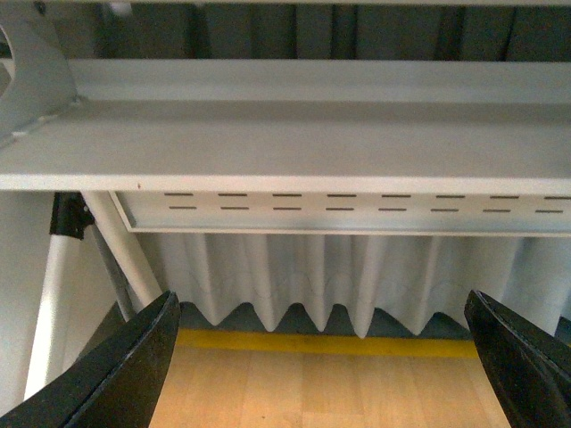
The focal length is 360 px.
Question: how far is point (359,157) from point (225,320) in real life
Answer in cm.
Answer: about 54.5 cm

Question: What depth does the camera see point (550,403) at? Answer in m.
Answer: about 0.071 m

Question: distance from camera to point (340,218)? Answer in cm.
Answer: about 61.1 cm

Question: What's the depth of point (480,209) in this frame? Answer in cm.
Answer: about 60.8 cm

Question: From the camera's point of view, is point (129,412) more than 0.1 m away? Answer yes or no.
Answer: no

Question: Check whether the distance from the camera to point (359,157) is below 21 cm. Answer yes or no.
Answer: no

